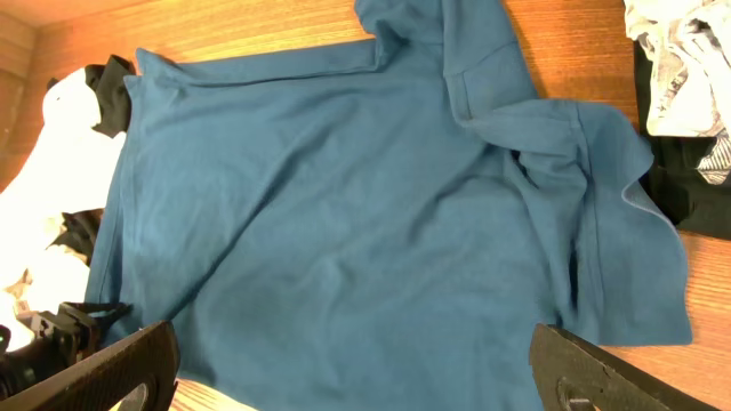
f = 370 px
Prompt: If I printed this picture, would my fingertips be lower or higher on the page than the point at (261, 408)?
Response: The fingertips are higher in the picture.

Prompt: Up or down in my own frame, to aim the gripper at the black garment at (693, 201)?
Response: Go down.

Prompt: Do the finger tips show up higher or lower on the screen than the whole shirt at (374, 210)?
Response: In the image, the finger tips appear lower than the whole shirt at (374, 210).

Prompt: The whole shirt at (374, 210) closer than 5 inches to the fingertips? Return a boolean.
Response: false

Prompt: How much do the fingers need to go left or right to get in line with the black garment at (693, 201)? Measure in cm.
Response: From here, 24.1 centimetres right.

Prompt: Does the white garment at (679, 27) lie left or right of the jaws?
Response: Hmm, right.

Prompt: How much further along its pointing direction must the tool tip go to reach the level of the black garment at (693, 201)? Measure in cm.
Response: About 17.4 centimetres, forward only.

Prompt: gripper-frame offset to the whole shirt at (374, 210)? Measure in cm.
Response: Measured from the fingertips in the gripper's frame, the whole shirt at (374, 210) lies 1.1 centimetres right, 10.3 centimetres down and 29.6 centimetres forward.

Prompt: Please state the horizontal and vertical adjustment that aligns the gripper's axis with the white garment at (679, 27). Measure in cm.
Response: Move the gripper 20.7 centimetres right and 7.7 centimetres up.

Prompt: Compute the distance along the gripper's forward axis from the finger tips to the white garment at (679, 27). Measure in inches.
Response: Approx. 7.8 inches.

